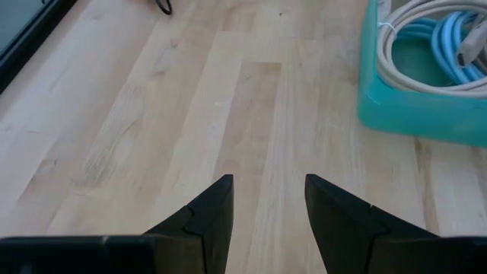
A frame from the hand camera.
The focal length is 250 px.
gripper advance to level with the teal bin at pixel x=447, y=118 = 4.2 in
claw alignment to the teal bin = right by 6.4 in, up by 0.0 in
